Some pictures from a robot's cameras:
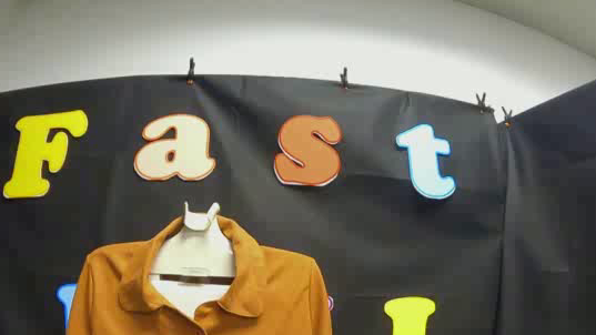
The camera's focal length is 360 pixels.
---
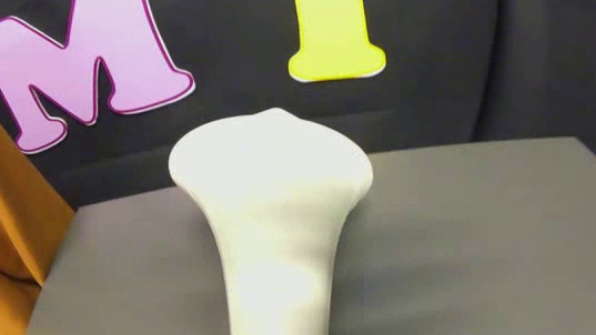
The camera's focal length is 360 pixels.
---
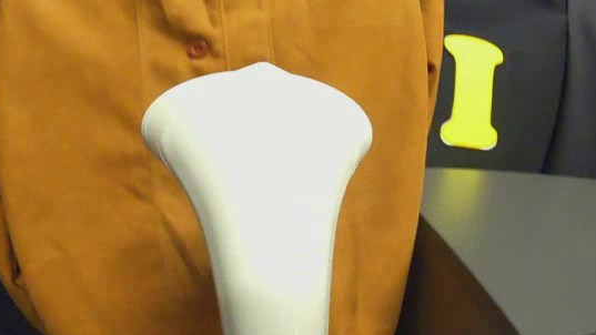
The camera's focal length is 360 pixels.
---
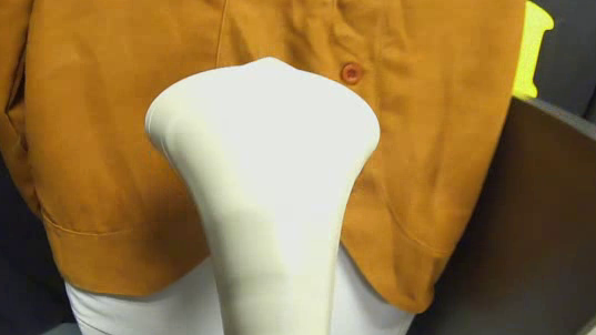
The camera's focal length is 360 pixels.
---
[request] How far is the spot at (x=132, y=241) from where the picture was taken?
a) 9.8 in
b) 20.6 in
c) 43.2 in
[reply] a
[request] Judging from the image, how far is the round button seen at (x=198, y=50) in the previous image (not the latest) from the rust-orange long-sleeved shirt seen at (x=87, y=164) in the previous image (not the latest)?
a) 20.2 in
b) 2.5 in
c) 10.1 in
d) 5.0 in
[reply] d
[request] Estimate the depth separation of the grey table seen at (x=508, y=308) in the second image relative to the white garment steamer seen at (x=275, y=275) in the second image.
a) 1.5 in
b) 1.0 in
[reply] a
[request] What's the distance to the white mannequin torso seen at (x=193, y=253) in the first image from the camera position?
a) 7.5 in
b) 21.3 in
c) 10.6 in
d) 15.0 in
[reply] b
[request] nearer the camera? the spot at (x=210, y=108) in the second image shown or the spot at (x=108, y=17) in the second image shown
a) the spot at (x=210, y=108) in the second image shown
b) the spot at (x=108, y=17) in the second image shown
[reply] b
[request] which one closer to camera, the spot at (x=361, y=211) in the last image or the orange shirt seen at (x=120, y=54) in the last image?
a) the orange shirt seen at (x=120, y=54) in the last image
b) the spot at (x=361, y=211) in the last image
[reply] a
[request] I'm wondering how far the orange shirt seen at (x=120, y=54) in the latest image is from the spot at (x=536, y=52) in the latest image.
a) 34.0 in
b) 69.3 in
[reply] a
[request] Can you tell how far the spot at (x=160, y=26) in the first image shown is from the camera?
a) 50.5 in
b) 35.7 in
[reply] a
